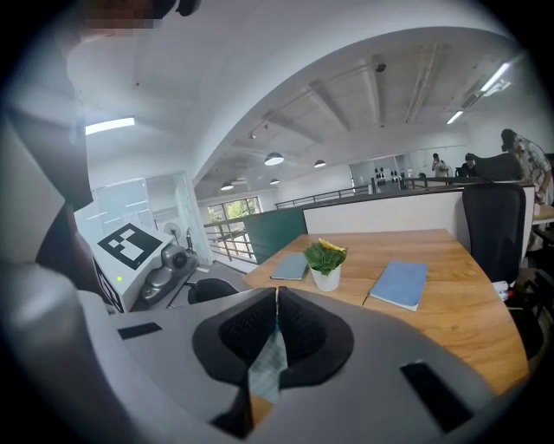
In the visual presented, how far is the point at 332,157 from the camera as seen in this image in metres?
4.81

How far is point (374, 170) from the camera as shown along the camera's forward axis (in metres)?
4.32

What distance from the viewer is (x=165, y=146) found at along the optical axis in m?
2.13

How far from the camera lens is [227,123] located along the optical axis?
146.1 centimetres

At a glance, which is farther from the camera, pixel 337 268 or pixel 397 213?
pixel 397 213

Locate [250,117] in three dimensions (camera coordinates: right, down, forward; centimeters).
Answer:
(-32.9, -124.0, 127.7)

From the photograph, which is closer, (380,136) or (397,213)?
(397,213)

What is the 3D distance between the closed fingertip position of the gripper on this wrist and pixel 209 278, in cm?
8.2

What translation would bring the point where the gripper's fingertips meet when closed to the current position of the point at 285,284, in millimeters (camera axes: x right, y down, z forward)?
(34, 199, 395)

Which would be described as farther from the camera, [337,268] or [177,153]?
[177,153]

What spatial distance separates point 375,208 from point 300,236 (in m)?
0.58

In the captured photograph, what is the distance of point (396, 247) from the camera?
492 mm

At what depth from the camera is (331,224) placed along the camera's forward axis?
91.6 cm

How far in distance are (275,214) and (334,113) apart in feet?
13.43

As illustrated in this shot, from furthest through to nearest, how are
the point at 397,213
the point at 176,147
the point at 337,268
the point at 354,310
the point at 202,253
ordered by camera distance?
the point at 202,253, the point at 176,147, the point at 397,213, the point at 337,268, the point at 354,310

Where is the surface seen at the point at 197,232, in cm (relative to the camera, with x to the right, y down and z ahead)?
(-196.8, 24.5, 288.6)

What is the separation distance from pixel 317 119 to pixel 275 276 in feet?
14.84

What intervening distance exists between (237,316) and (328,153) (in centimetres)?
598.5

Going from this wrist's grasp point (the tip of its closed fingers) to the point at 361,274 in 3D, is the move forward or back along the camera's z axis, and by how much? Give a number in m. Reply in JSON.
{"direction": "forward", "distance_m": 0.318}

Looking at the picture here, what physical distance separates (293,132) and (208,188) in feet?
12.13

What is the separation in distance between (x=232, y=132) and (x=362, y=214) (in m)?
1.79

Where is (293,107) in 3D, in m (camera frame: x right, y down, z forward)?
(0.396, -2.960, 2.719)

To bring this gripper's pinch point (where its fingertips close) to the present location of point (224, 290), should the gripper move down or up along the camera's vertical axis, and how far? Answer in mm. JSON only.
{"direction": "down", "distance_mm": 27}

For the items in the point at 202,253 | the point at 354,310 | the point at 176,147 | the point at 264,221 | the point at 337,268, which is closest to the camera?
the point at 354,310

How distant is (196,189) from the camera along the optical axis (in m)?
4.34

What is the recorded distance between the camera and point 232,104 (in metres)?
1.31

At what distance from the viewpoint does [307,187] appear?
5611 mm
